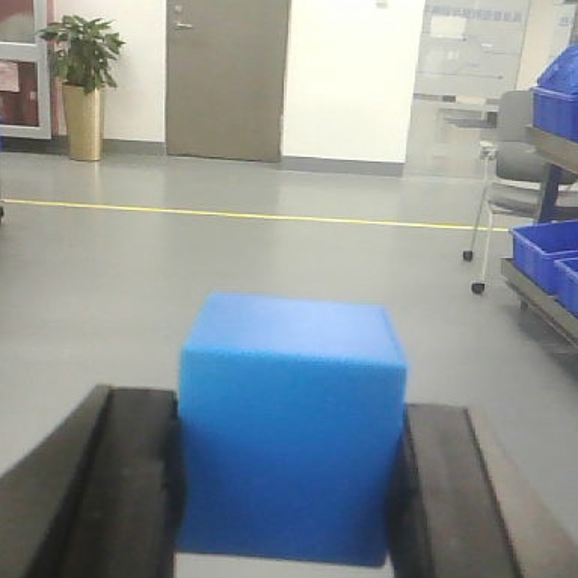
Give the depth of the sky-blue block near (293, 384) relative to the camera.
10.2 cm from the camera.
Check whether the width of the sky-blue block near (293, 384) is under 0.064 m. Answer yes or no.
yes
